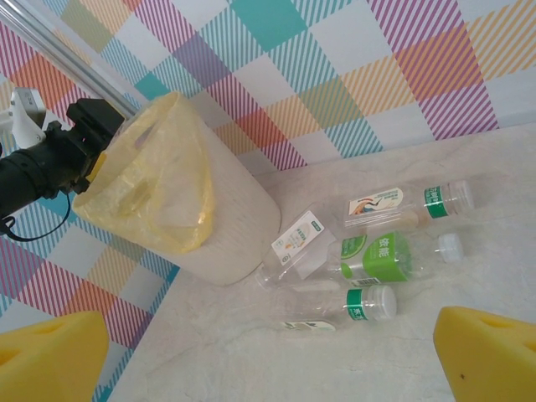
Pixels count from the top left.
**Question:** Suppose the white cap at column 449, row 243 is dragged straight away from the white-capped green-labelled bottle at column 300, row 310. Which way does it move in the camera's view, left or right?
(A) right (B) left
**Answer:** A

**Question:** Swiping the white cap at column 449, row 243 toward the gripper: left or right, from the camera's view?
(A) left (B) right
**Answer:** A

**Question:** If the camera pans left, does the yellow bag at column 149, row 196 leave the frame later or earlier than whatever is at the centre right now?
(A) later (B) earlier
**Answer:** A

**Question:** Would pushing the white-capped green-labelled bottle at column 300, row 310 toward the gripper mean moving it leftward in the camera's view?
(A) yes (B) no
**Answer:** A

